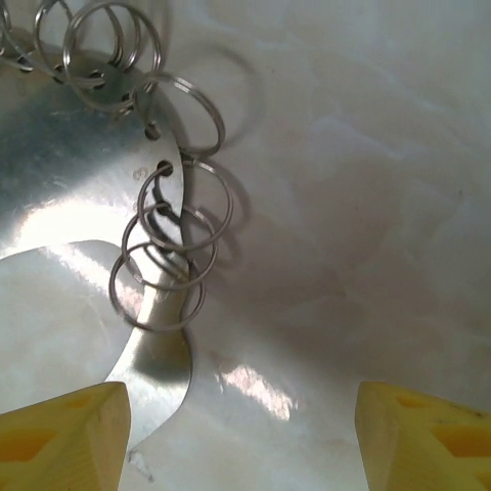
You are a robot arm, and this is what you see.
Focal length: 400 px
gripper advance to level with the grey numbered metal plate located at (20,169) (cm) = 3.8
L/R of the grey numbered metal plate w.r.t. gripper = left
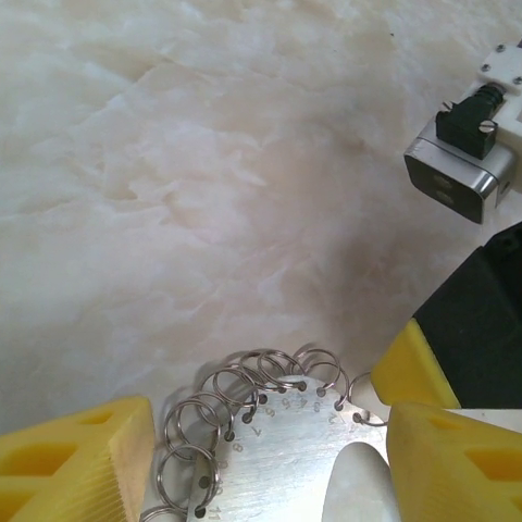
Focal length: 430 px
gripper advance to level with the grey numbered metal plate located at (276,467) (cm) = 5.2
